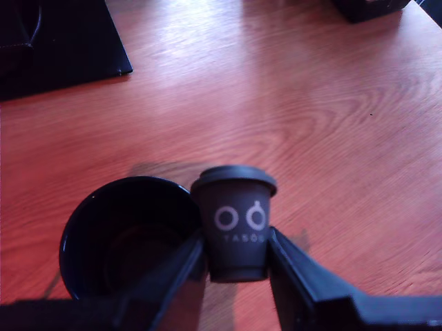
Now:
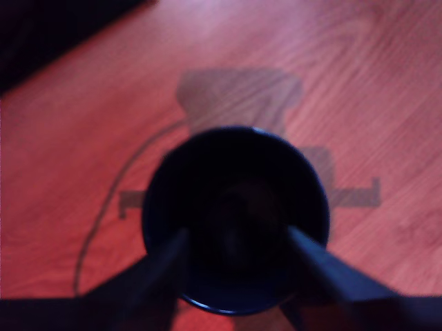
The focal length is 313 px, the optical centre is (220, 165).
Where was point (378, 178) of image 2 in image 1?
hidden
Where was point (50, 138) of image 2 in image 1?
out of view
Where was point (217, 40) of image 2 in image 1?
[168, 120]
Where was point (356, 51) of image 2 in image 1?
[267, 155]
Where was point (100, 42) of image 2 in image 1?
[70, 95]
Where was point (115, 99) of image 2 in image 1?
[67, 142]
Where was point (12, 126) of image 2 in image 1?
out of view
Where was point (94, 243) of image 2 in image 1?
[0, 264]
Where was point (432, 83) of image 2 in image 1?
[315, 191]
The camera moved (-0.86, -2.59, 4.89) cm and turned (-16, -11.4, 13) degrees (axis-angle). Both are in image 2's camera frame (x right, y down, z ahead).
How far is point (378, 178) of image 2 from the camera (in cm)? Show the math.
Match in image 1: hidden, so can't triangulate
Estimated depth ≈ 23.0 cm
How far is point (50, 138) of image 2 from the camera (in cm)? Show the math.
Match in image 1: out of view, so can't triangulate
Estimated depth ≈ 26.3 cm
